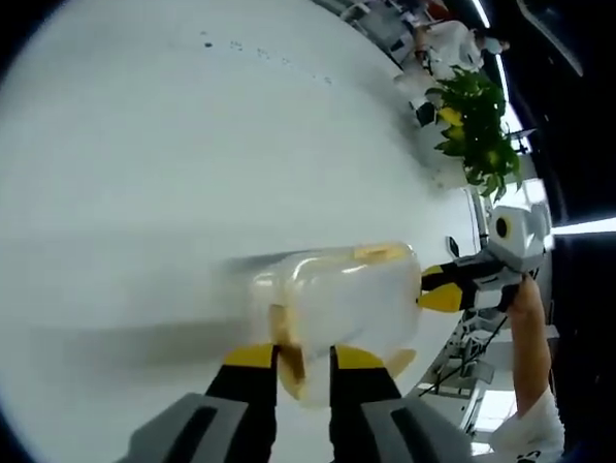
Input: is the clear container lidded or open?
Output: Lidded
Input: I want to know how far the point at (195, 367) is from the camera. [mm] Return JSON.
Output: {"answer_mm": 128}
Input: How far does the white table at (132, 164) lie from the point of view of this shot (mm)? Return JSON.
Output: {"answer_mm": 125}
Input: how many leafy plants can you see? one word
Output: One
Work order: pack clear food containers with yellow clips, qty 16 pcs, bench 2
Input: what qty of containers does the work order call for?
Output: The work order calls for 16 pcs.
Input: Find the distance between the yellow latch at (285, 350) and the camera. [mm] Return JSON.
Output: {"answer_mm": 106}
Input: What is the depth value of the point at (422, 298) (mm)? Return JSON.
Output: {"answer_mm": 195}
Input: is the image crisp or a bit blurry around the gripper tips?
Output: A bit blurry
